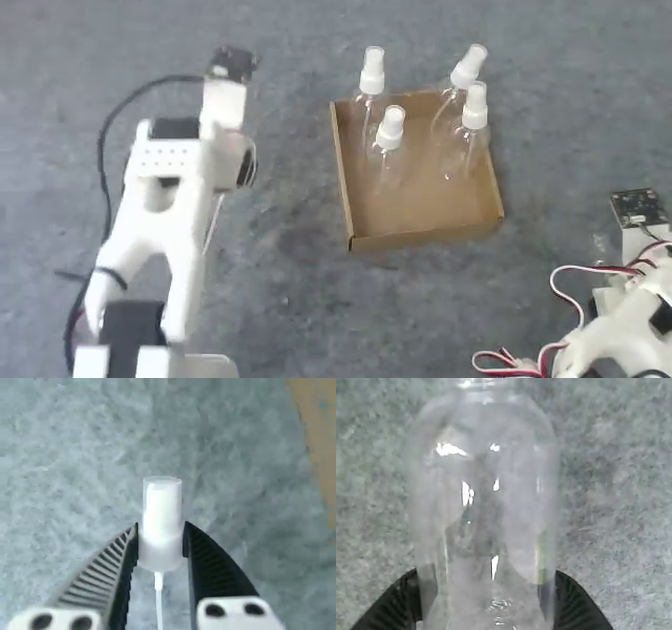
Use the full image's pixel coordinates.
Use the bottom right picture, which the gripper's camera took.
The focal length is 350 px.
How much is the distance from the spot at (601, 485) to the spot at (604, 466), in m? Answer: The distance is about 0.007 m.
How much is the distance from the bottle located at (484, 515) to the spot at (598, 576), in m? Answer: The distance is about 0.058 m.
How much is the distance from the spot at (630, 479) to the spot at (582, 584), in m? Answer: The distance is about 0.047 m.
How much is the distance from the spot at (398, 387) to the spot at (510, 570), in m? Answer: The distance is about 0.074 m.
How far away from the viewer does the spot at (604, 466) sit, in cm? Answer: Approximately 13.3 cm.
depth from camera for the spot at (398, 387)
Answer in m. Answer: Somewhere near 0.116 m.
